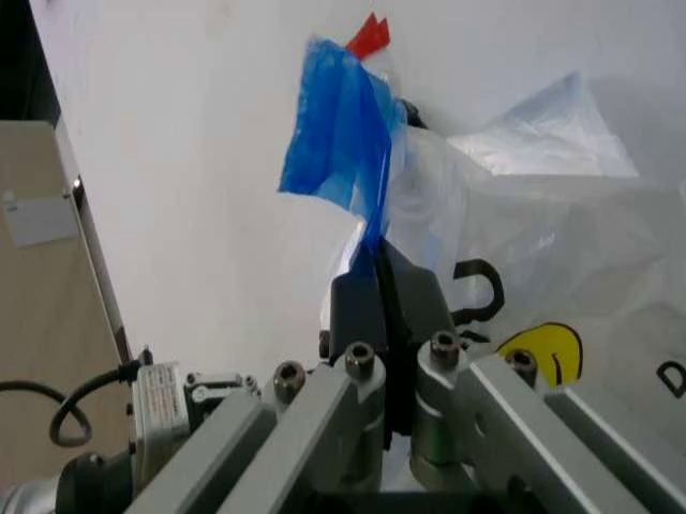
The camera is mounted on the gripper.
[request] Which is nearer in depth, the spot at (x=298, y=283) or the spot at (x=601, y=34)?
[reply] spot at (x=601, y=34)
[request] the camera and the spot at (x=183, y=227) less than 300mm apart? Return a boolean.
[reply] False
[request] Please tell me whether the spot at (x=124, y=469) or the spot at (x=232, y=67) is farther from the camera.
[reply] spot at (x=232, y=67)
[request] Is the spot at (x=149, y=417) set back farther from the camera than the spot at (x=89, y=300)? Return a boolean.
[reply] False
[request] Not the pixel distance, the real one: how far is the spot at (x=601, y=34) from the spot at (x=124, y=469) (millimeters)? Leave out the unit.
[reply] 441
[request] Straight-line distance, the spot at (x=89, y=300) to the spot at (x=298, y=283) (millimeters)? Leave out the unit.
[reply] 1998
